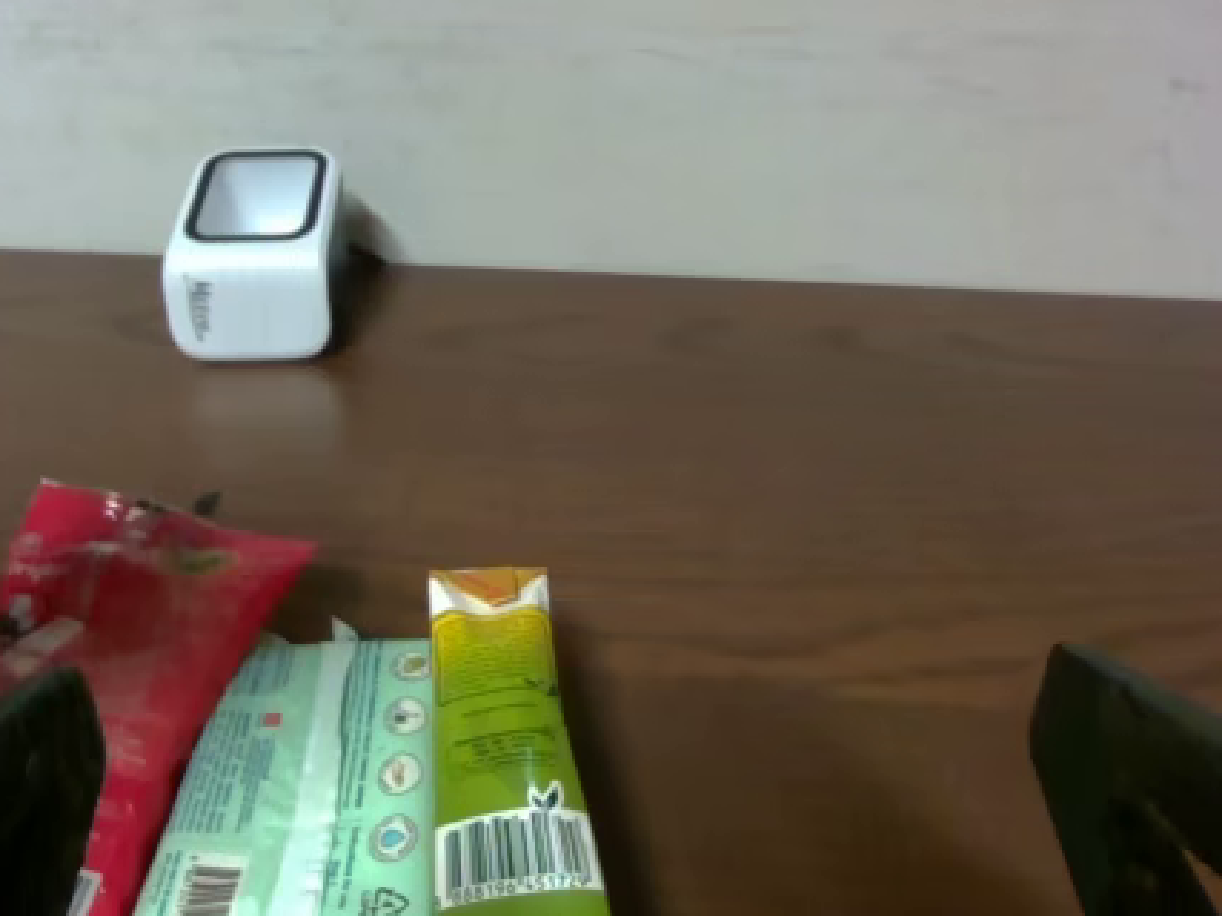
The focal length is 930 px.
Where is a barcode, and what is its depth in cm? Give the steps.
Position in the image: (510, 851)
Endpoints: (436, 863), (595, 845)
Size in pixels = √((595 - 436)² + (863 - 845)²) = 160 px
Actual size ≈ 3.5 cm
Depth = focal length × actual size / size in pixels = 930 × 3.5 / 160 = 20.3 cm
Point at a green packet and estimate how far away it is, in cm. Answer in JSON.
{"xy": [301, 817], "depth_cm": 24.8}
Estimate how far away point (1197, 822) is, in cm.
7.3
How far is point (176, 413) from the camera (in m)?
0.469
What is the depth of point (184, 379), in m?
0.501
